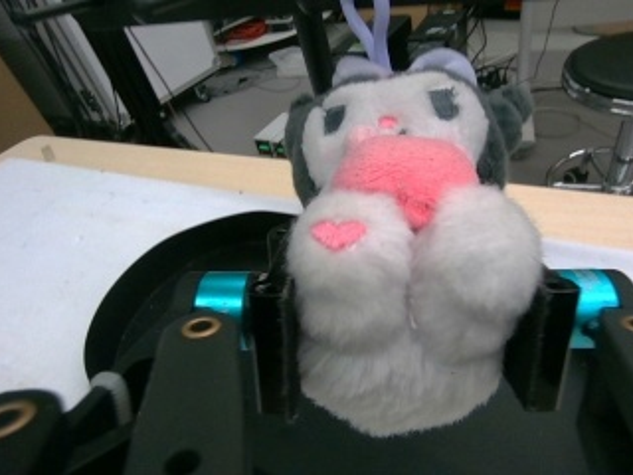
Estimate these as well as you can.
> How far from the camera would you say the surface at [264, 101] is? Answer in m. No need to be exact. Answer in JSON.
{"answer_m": 2.19}
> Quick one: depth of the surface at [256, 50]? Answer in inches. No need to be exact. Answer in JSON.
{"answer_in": 104}
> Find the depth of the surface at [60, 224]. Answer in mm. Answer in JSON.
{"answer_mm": 423}
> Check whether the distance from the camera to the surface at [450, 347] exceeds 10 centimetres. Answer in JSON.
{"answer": false}
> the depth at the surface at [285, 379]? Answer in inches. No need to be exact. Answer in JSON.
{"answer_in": 3}
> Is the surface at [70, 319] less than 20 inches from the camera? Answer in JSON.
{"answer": true}
